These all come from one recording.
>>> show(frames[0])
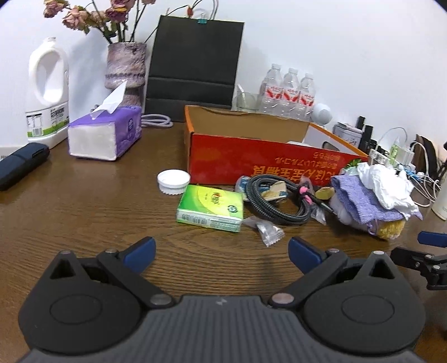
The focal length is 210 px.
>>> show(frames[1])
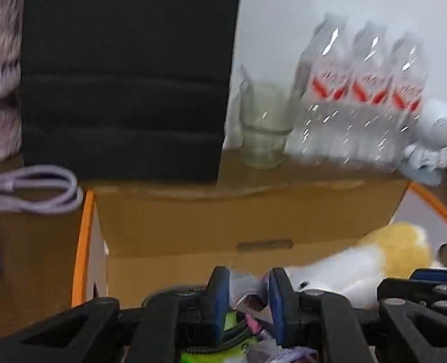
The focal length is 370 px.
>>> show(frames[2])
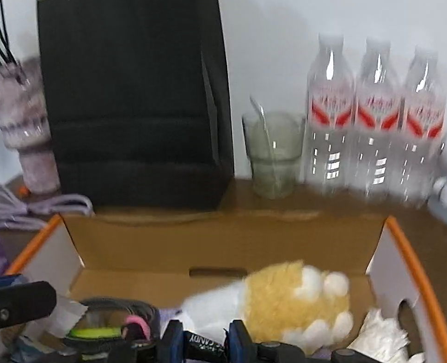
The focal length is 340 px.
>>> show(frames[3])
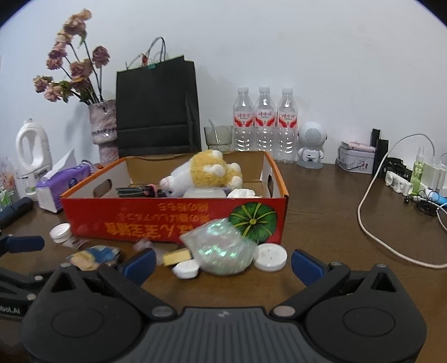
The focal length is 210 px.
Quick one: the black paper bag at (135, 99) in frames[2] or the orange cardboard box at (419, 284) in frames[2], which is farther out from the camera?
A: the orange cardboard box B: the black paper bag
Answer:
B: the black paper bag
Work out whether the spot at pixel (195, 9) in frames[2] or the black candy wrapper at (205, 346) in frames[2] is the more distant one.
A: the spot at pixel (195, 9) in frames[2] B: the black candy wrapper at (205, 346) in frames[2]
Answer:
A: the spot at pixel (195, 9) in frames[2]
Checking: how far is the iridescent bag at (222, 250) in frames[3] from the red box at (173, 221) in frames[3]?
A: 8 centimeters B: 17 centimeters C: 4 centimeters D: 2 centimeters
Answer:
A: 8 centimeters
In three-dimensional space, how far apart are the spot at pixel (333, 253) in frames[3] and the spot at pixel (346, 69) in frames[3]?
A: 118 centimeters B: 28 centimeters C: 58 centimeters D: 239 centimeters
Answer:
C: 58 centimeters
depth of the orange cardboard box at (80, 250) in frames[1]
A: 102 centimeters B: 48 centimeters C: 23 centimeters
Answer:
C: 23 centimeters
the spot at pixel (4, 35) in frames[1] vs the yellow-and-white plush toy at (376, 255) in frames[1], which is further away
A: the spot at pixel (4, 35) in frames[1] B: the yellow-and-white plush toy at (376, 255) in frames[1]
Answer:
A: the spot at pixel (4, 35) in frames[1]
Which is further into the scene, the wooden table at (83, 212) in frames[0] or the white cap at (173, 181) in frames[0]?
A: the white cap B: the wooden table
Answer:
A: the white cap
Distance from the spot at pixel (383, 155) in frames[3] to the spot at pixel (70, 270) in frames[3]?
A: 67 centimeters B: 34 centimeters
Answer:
A: 67 centimeters
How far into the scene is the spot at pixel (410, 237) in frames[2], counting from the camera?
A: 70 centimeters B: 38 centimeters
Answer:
B: 38 centimeters
